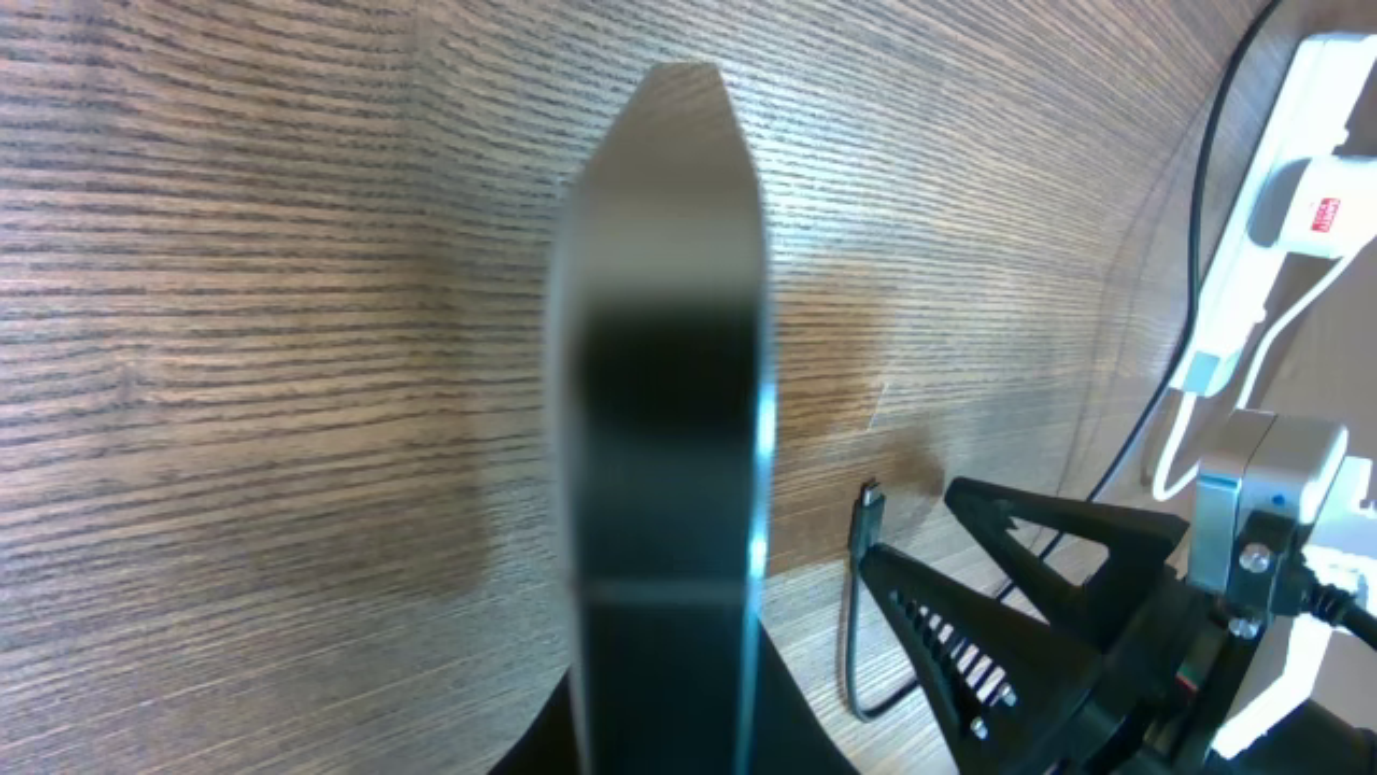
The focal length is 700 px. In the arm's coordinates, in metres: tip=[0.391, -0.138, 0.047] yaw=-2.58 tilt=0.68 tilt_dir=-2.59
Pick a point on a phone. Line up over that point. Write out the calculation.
Phone: at (661, 410)
Spot straight below the gripper: (492, 450)
Gap right in the picture: about -0.019 m (measured parallel to the ground, though from here the point appears right of the landing spot)
Gap up in the picture: about 0.050 m
Picture right, in the arm's axes = (cos(yaw), sin(yaw)) = (cos(-2.58), sin(-2.58)) = (-0.846, -0.533)
Picture up, in the arm's axes = (-sin(yaw), cos(yaw)) = (0.533, -0.846)
Move = gap right * picture right + gap up * picture up = -0.019 * (-0.846, -0.533) + 0.050 * (0.533, -0.846) = (0.043, -0.032) m
New position = tip + move = (0.391, -0.138) + (0.043, -0.032) = (0.434, -0.170) m
Distance to move = sqrt(0.043^2 + (-0.032)^2) = 0.054 m
Lined up to begin with (within 0.02 m)? 0.054 >= 0.02, so no
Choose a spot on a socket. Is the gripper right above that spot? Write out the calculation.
Socket: at (1313, 194)
Spot straight below the gripper: (492, 450)
Gap right in the picture: about 0.433 m
Gap up in the picture: about 0.008 m
Picture right, in the arm's axes = (cos(yaw), sin(yaw)) = (cos(-2.58), sin(-2.58)) = (-0.846, -0.533)
Picture up, in the arm's axes = (-sin(yaw), cos(yaw)) = (0.533, -0.846)
Move = gap right * picture right + gap up * picture up = 0.433 * (-0.846, -0.533) + 0.008 * (0.533, -0.846) = (-0.362, -0.238) m
New position = tip + move = (0.391, -0.138) + (-0.362, -0.238) = (0.029, -0.376) m
Distance to move = sqrt((-0.362)^2 + (-0.238)^2) = 0.433 m
Lined up (within 0.02 m)? 0.433 >= 0.02, so no
